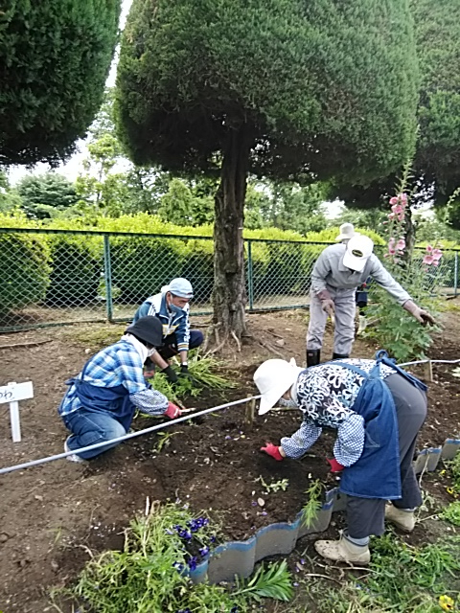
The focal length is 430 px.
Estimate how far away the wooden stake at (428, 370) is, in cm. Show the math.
Endpoints: (427, 359), (429, 382)
Real span ~ 20.3 cm
Span in the image = sqrt((429 - 427)**2 + (382 - 359)**2) = 23 px
Depth = focal length * real span / span in the image = 430 * 20.3 / 23 = 379.5 cm
